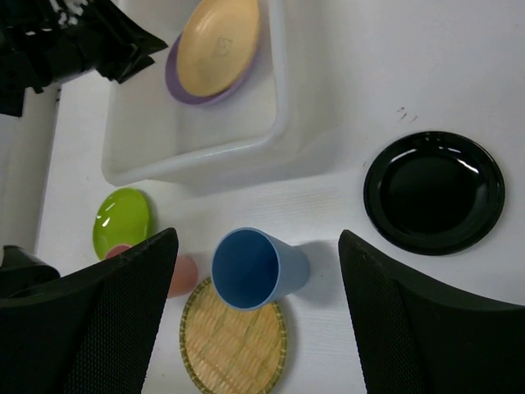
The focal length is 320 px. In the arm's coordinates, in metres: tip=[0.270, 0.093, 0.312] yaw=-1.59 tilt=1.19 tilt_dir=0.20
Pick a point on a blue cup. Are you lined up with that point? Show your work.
Blue cup: at (257, 270)
Going straight down, the gripper lands at: (377, 264)
Error right in the picture ≈ -0.146 m
Error up in the picture ≈ -0.006 m
Picture right, in the arm's axes = (cos(yaw), sin(yaw)) = (cos(-1.59), sin(-1.59)) = (-0.019, -1.000)
Picture up, in the arm's axes = (-sin(yaw), cos(yaw)) = (1.000, -0.019)
Move = error right × picture right + error up × picture up = -0.146 × (-0.019, -1.000) + (-0.006) × (1.000, -0.019) = (-0.003, 0.146) m
Target = tip + move = (0.270, 0.093) + (-0.003, 0.146) = (0.267, 0.239) m
Distance to move = √((-0.003)² + 0.146²) = 0.146 m
Lined up (within 0.02 m)? 0.146 ≥ 0.02, so no
